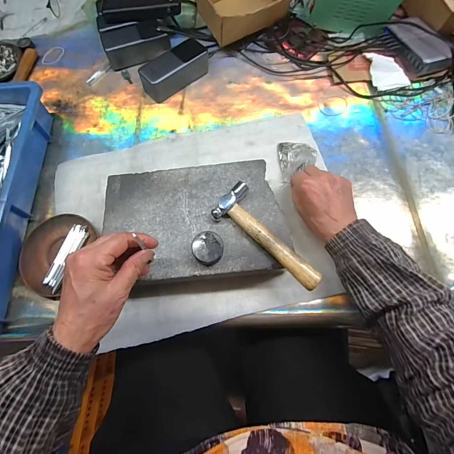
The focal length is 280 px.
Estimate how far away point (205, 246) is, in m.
0.333
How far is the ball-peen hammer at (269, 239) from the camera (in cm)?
34.7
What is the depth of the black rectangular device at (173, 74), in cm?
52.9
